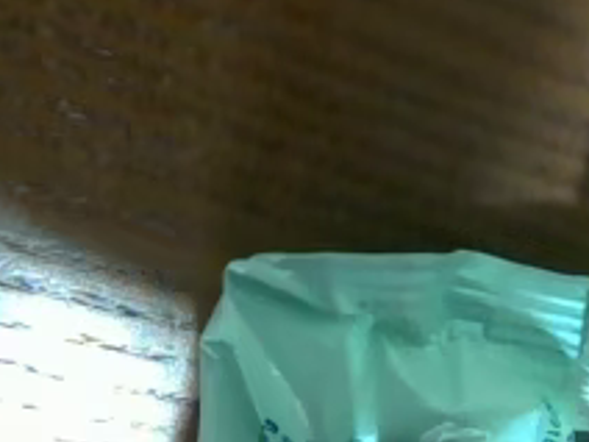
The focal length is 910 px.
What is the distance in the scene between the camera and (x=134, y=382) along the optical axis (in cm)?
10.0

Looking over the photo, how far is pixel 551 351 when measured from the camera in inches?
3.93

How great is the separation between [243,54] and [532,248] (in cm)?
4.0

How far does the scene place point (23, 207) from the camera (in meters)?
0.088

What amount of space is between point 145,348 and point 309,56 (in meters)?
0.036

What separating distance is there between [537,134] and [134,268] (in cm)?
4.4

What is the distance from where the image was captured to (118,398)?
0.101 meters

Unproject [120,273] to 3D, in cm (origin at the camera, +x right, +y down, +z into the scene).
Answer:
(-1.7, 0.5, 9.3)

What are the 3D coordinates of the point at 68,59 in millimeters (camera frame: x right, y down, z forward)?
(-20, -14, 81)

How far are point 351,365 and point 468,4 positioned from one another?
38mm

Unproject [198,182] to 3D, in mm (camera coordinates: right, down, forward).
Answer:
(-9, -4, 90)

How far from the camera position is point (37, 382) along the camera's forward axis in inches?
3.83

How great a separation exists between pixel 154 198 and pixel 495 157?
36mm

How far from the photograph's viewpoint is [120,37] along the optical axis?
8.1 centimetres

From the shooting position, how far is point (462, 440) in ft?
0.301

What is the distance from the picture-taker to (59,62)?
0.267 ft

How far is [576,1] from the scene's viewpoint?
8.7 cm
